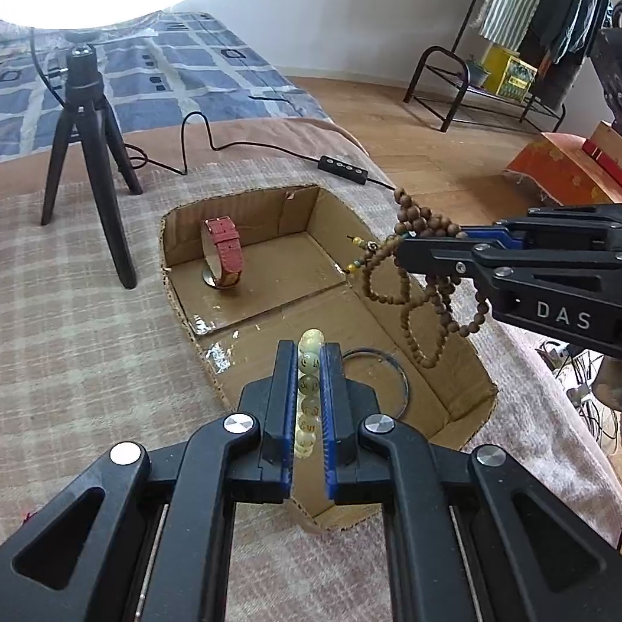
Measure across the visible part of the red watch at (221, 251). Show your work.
True size ≈ 5.8 cm
Opposite edges: (219, 217), (225, 288)
Apparent size = √((225 - 219)² + (288 - 217)²) = 71 px
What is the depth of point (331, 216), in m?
0.352
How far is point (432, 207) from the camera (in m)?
1.134
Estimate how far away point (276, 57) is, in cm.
156.9
